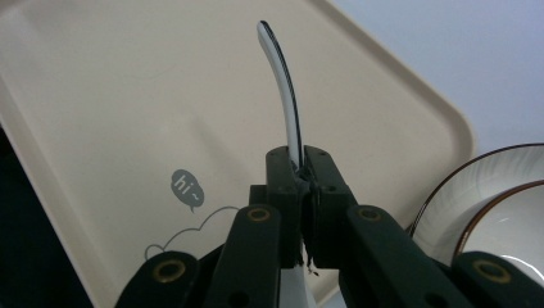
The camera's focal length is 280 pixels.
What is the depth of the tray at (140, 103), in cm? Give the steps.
Real size ~ 33.0 cm
Opposite edges: (17, 153), (471, 153)
Size in the image = 471 - 17 = 454 px
Distance = focal length * real size / size in the image = 280 * 33.0 / 454 = 20.4 cm
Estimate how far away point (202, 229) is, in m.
0.191
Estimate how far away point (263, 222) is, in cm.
6.7
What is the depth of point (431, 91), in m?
0.202
